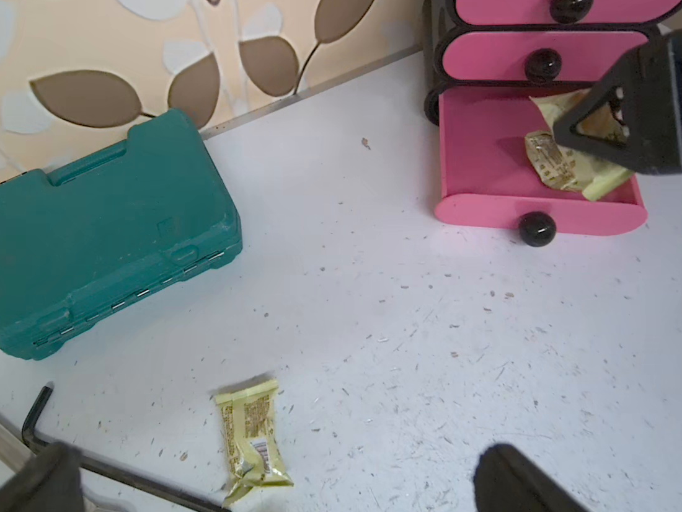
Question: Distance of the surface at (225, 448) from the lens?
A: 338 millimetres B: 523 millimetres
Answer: A

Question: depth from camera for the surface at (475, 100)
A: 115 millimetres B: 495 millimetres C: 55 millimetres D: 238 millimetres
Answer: B

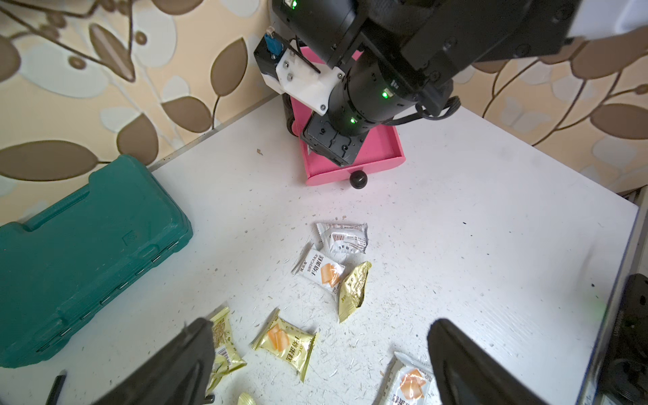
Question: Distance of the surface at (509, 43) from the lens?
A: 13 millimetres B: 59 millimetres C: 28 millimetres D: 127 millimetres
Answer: D

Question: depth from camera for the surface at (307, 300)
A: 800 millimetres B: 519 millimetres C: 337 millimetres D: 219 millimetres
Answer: C

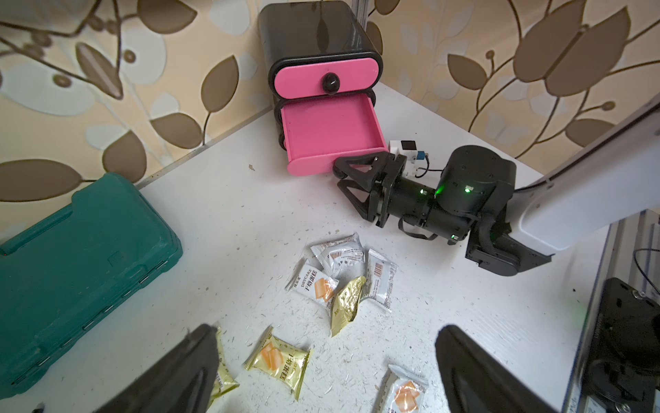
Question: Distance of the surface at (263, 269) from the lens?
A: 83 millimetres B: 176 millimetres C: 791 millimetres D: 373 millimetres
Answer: D

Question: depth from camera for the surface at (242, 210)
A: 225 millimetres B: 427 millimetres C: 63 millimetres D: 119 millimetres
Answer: B

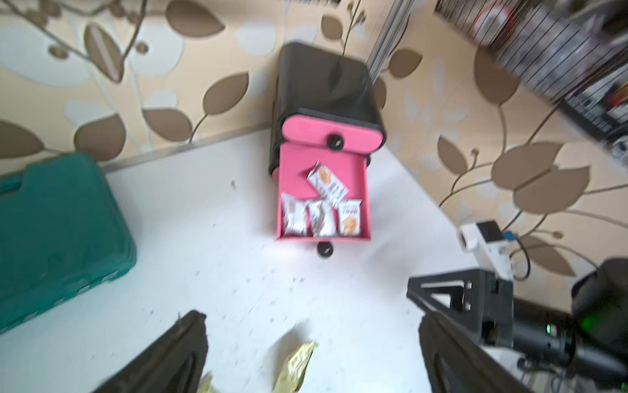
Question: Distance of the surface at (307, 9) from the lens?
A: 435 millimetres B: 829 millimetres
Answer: A

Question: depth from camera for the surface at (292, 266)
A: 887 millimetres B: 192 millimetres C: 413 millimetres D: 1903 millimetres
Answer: C

